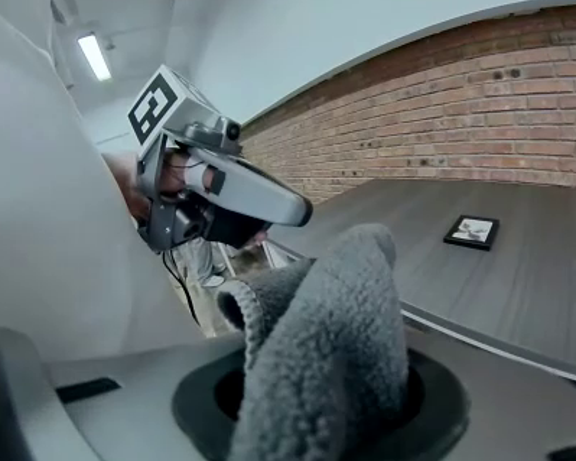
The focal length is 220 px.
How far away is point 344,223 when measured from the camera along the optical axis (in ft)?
2.526

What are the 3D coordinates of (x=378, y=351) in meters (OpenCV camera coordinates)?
(0.029, 0.042, 0.065)

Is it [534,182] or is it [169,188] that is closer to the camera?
[169,188]

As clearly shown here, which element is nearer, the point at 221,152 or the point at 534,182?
the point at 221,152

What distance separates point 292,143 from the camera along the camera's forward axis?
188.2cm

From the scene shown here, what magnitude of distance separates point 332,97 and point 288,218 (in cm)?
143.6

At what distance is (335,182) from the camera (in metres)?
1.607

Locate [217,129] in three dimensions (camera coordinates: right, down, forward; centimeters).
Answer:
(-7.3, -9.8, 20.5)

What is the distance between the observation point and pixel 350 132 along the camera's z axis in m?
1.283

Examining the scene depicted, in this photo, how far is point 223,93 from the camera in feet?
8.035

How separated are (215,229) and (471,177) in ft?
3.522

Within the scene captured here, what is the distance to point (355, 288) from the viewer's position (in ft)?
0.252

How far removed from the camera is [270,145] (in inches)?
87.81

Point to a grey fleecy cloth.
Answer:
[303,357]

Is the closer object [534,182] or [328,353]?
[328,353]

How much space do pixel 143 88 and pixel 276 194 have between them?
6.50 inches

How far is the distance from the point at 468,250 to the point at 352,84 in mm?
1160

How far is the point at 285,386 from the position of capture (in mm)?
58
